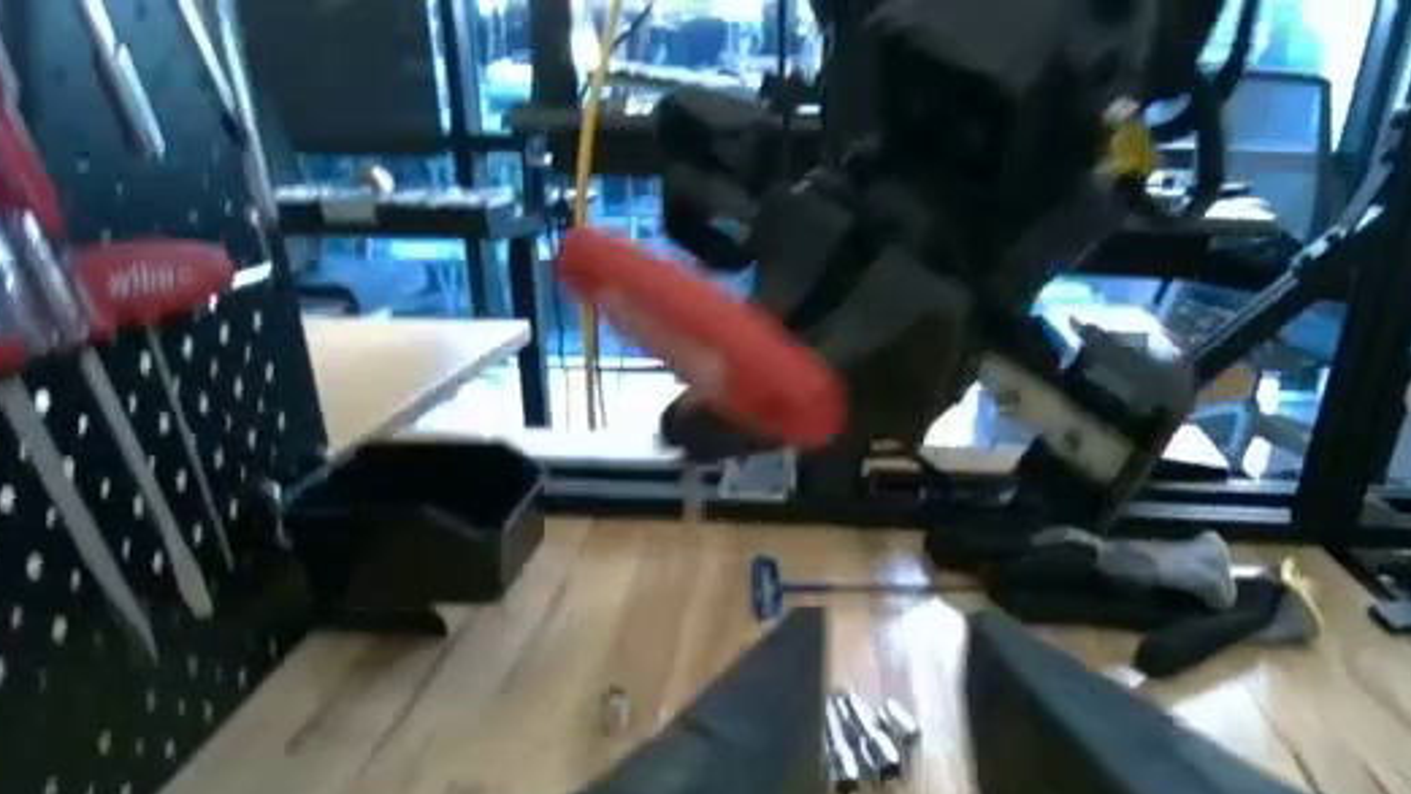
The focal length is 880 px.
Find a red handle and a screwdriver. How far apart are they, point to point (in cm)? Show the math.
Red handle: at (762, 378), depth ≈ 17.6 cm
Screwdriver: at (20, 193), depth ≈ 25.9 cm
Gap across the image ≈ 23.4 cm
Depth gap = 25.9 − 17.6 = 8.3 cm
Straight-line distance = √(gap across the image² + depth gap²) = √(23.4² + 8.3²) = 24.8 cm
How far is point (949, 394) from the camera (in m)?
0.245
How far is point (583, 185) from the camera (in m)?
0.875
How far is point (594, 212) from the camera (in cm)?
96.1
